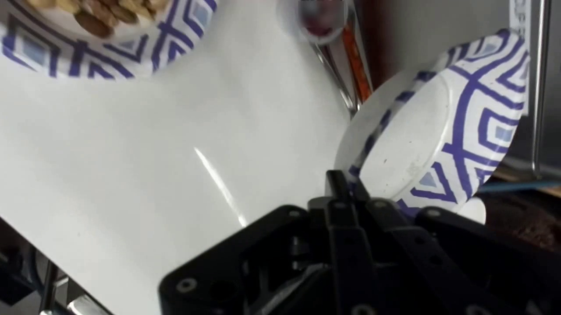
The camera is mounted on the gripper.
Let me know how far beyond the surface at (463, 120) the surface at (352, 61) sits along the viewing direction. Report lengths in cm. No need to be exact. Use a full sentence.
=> The extra depth of the surface at (352, 61) over the surface at (463, 120) is 14 centimetres.
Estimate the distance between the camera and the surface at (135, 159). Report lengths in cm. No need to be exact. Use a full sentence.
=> The z-distance from the camera to the surface at (135, 159) is 26 centimetres.
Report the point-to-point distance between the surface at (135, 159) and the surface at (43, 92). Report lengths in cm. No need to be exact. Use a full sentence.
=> The direct distance between the surface at (135, 159) and the surface at (43, 92) works out to 8 centimetres.
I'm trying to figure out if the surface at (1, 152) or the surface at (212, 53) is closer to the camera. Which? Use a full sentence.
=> Of the surface at (1, 152) and the surface at (212, 53), the one in front from the camera's view is the surface at (1, 152).
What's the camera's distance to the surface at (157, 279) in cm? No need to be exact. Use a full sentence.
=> The depth of the surface at (157, 279) is 31 centimetres.
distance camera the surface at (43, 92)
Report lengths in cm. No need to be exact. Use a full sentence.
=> The estimated depth of the surface at (43, 92) from the camera is 22 centimetres.
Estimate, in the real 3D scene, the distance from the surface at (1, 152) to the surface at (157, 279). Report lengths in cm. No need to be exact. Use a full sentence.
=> The direct distance between the surface at (1, 152) and the surface at (157, 279) works out to 16 centimetres.
